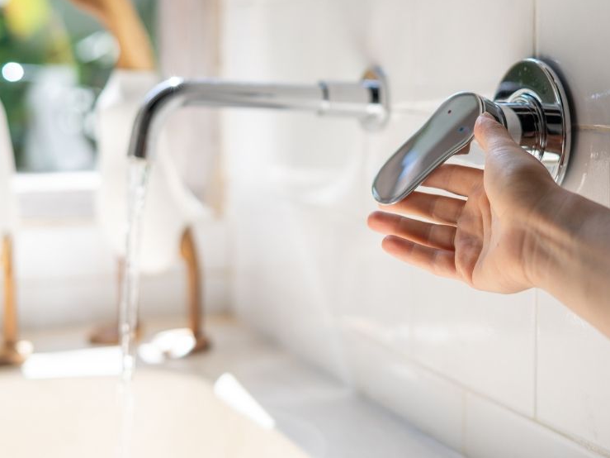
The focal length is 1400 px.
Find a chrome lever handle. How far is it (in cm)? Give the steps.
Position in the image: (456, 121)
Endpoints: (374, 180), (565, 96)
Apparent span = sqrt((565 - 374)**2 + (180 - 96)**2) = 209 px
Physical span ~ 11.1 cm
Depth = focal length * physical span / apparent span = 1400 * 11.1 / 209 = 74.4 cm
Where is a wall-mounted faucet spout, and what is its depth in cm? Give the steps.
Position in the image: (259, 98)
Endpoints: (135, 116), (385, 91)
Apparent span = sqrt((385 - 135)**2 + (116 - 91)**2) = 251 px
Physical span ~ 15.5 cm
Depth = focal length * physical span / apparent span = 1400 * 15.5 / 251 = 86.5 cm
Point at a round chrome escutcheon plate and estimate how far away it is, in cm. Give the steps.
Position in the image: (548, 102)
Endpoints: (523, 59), (565, 175)
Apparent span = sqrt((565 - 523)**2 + (175 - 59)**2) = 123 px
Physical span ~ 6.6 cm
Depth = focal length * physical span / apparent span = 1400 * 6.6 / 123 = 75.1 cm
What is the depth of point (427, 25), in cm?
87.6
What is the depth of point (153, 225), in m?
1.052
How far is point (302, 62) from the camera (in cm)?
104.6
